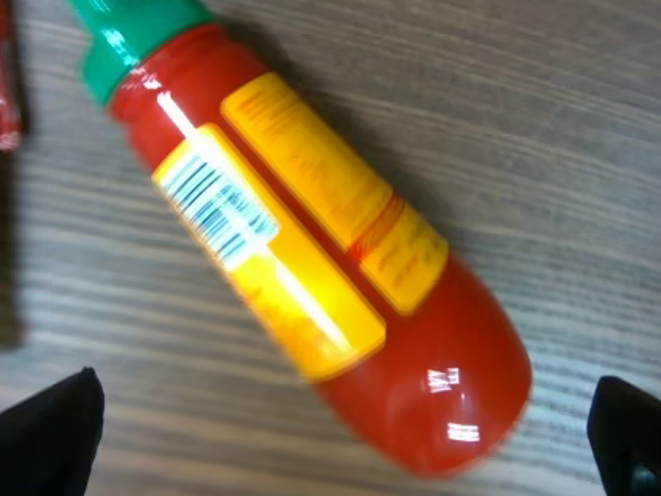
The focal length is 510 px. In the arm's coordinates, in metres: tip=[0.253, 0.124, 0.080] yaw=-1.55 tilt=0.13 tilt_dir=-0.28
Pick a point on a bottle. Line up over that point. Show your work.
Bottle: at (390, 326)
Going straight down, the gripper lands at: (341, 314)
Gap right in the image ≈ 0.013 m
Gap up in the image ≈ -0.003 m
Image right, in the arm's axes = (cos(yaw), sin(yaw)) = (cos(-1.55), sin(-1.55)) = (0.021, -1.000)
Image up, in the arm's axes = (-sin(yaw), cos(yaw)) = (1.000, 0.021)
Move = gap right × image right + gap up × image up = 0.013 × (0.021, -1.000) + (-0.003) × (1.000, 0.021) = (-0.003, -0.013) m
Target = tip + move = (0.253, 0.124) + (-0.003, -0.013) = (0.250, 0.111) m
Distance to move = √((-0.003)² + (-0.013)²) = 0.013 m
Lined up to begin with (within 0.02 m)? 0.013 < 0.02, so yes
